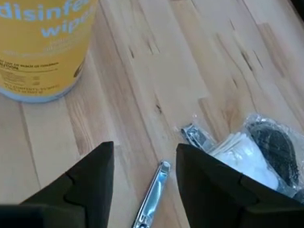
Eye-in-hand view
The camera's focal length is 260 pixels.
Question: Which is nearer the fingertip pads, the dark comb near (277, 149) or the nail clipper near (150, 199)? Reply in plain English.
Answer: The jaws are nearer to one of the dark comb near (277, 149) and the nail clipper near (150, 199), namely the nail clipper.

